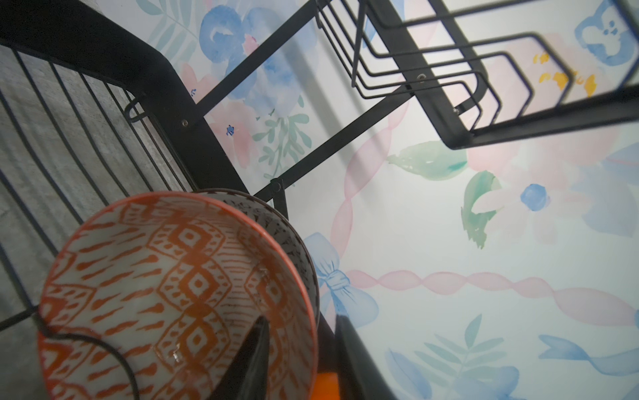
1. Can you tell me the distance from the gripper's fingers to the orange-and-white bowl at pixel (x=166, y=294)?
My estimate: 92mm.
